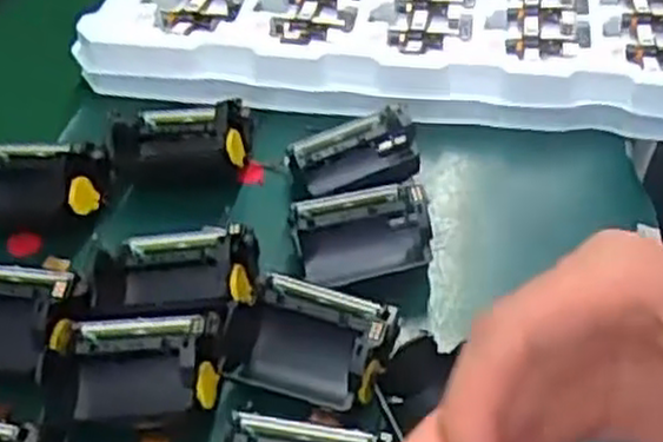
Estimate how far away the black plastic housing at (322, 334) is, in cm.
39.7
